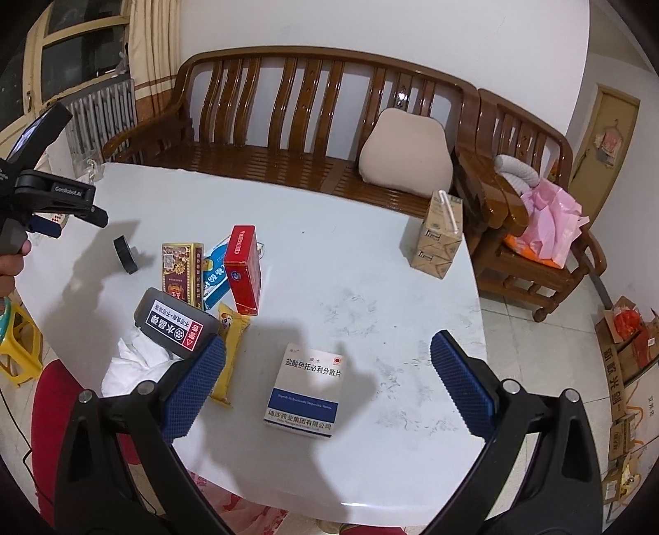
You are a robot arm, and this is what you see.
is there a white-and-blue medicine box here
Yes
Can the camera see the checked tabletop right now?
No
Need depth of the point at column 297, row 292 from the camera. Use m. Roughly is fine.
Approx. 0.31 m
